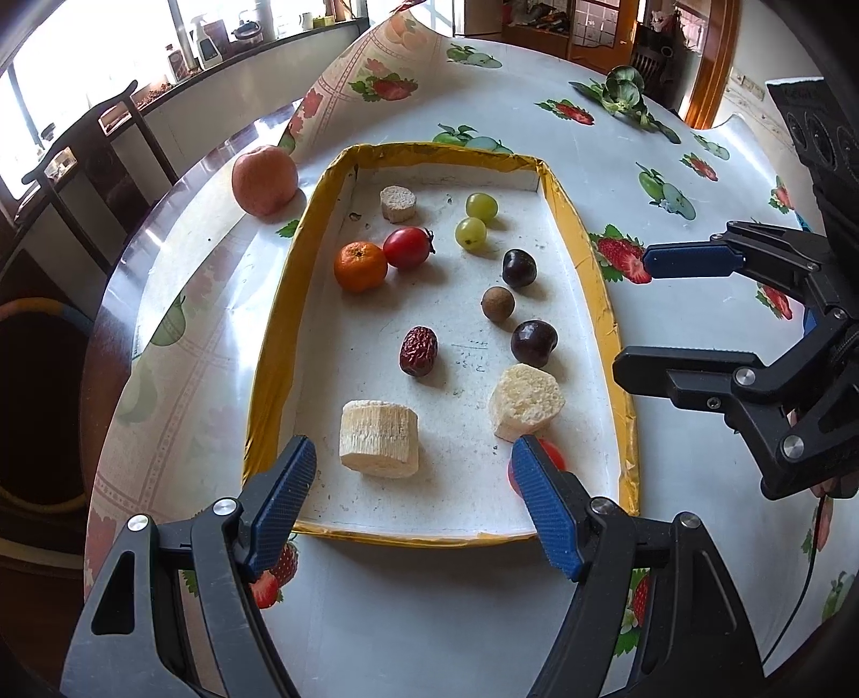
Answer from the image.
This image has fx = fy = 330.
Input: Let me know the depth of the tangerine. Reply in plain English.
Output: From where the picture was taken, the tangerine is about 20.4 cm away.
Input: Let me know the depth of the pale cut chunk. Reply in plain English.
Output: From where the picture was taken, the pale cut chunk is about 14.2 cm away.
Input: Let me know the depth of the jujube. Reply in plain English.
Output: From where the picture was taken, the jujube is about 18.2 cm away.
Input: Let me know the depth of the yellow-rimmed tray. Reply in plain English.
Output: From where the picture was taken, the yellow-rimmed tray is about 16.5 cm away.
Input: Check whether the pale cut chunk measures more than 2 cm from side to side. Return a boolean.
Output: True
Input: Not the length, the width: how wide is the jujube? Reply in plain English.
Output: Width-wise, the jujube comes in at 2.0 cm.
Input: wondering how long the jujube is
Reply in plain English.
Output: Physically, the jujube is about 2.9 cm in length.
